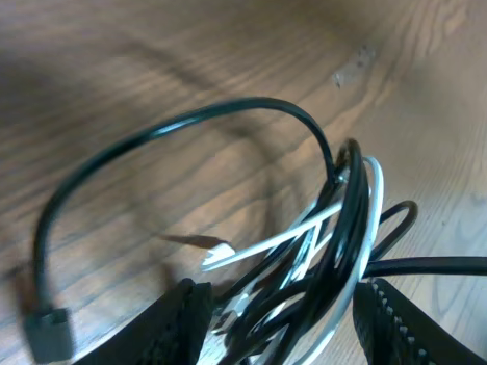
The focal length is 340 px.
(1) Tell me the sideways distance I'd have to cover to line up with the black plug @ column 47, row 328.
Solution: Compared with the fingertips, the black plug @ column 47, row 328 sits off to the side by 10.4 centimeters to the left.
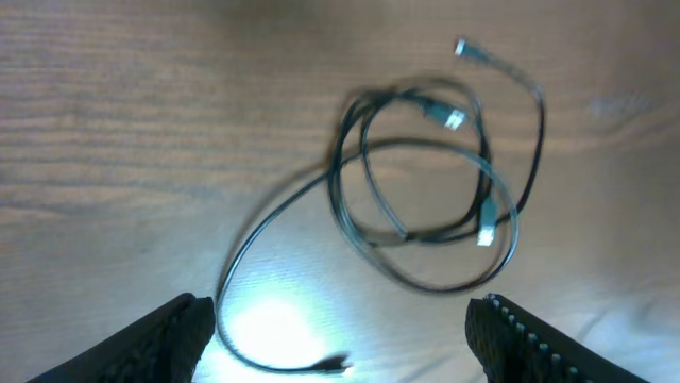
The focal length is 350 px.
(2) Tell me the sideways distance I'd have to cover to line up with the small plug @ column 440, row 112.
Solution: Compared with the fingertips, the small plug @ column 440, row 112 sits off to the side by 8.7 centimeters to the right.
